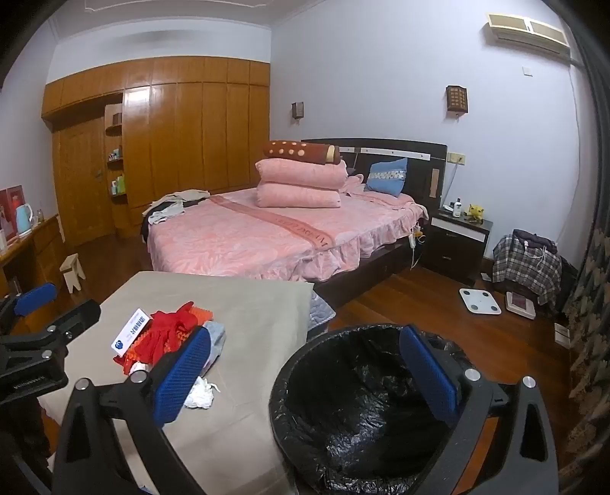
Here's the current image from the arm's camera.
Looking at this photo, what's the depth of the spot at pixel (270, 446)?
About 0.8 feet
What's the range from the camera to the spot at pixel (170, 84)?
About 7.0 feet
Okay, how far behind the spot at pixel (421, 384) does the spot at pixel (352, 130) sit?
About 7.3 feet
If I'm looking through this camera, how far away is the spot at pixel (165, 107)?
About 7.4 feet
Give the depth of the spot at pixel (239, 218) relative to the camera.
About 4.5 feet
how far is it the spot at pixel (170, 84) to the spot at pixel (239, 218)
About 8.9 feet
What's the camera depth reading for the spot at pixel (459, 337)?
About 3.4 feet
